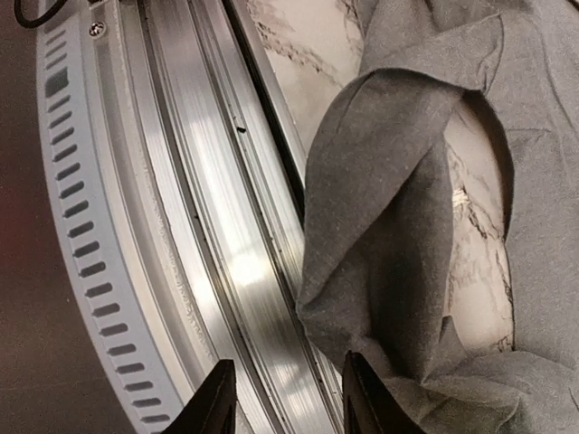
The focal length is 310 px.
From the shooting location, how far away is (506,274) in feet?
0.445

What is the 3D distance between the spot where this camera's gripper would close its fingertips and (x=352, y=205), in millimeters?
59

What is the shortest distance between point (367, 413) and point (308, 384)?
0.074 m

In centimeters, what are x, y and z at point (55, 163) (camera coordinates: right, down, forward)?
(-12.6, -2.9, 14.1)

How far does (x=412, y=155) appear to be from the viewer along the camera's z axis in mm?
103

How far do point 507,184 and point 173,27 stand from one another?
0.200 meters

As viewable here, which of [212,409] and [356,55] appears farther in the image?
[356,55]

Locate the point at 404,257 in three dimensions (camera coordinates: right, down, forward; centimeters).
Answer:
(4.7, 1.6, 11.4)

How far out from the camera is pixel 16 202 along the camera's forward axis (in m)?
0.140

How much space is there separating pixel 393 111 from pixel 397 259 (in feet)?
0.187

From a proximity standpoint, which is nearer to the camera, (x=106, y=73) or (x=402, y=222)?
(x=402, y=222)

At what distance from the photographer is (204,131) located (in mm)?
141

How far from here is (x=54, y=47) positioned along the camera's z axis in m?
0.144

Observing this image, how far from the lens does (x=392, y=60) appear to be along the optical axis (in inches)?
4.13

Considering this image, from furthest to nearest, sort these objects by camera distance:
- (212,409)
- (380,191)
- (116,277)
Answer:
(116,277)
(380,191)
(212,409)

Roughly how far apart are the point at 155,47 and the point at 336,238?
0.137 meters

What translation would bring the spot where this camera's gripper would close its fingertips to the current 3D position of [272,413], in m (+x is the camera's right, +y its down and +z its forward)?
(-0.006, 0.047, 0.041)

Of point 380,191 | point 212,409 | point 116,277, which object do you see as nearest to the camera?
point 212,409

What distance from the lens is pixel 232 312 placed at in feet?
0.449

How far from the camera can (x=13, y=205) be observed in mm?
140

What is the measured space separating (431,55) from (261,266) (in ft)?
0.377

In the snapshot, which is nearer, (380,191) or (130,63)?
(380,191)

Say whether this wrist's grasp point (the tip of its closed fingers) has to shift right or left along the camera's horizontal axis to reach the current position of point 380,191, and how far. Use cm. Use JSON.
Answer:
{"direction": "right", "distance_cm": 3.1}

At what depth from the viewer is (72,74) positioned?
143 millimetres

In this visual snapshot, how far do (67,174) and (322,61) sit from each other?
0.479 ft

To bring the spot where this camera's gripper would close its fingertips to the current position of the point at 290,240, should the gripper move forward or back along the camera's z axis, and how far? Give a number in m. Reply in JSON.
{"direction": "forward", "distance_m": 0.044}

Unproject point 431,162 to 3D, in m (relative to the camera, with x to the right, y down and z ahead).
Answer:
(0.057, -0.020, 0.108)
